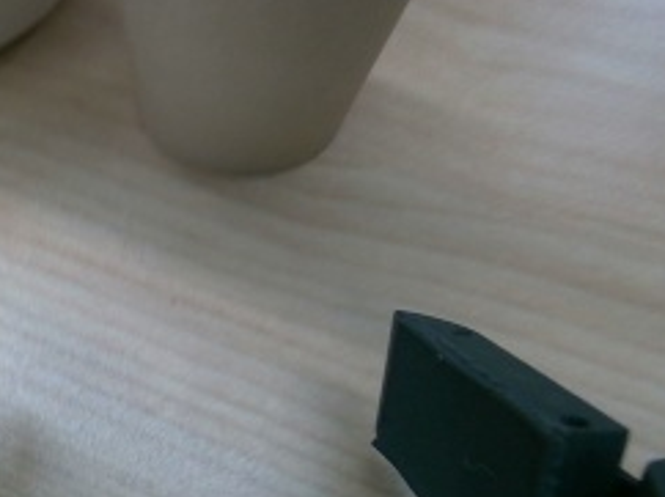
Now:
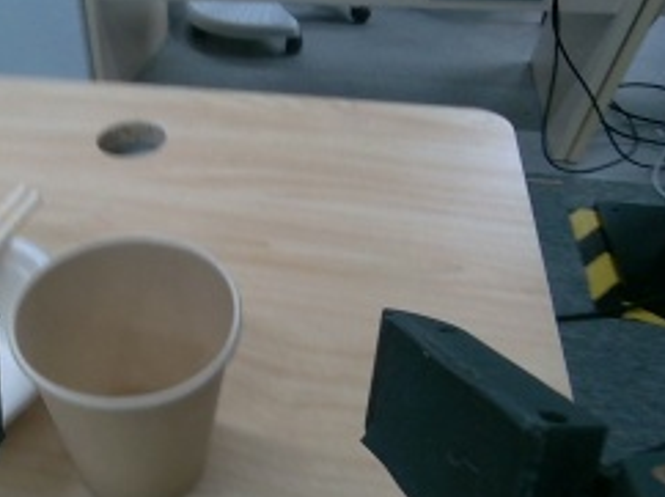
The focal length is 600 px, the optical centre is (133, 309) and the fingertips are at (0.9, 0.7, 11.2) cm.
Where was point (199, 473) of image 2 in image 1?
[328, 139]
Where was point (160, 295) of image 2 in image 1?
out of view
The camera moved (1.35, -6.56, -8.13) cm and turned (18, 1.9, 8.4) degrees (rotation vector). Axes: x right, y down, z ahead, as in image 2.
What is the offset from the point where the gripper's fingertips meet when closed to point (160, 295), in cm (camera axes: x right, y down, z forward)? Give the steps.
Match in image 1: out of view, so can't triangulate
Estimated depth ≈ 22.1 cm
Right of the camera = (x − centre x) × depth ÷ focal length = (160 − 133) × 22.1 ÷ 600 = 1.0 cm
Down from the camera = (y − centre y) × depth ÷ focal length = (295 − 309) × 22.1 ÷ 600 = -0.5 cm
From the fingertips = (right, down, depth) − fingertips = (1.0, -0.5, 22.1) − (0.9, 0.7, 11.2) = (0.1, -1.2, 10.9) cm
Between the fingers? no
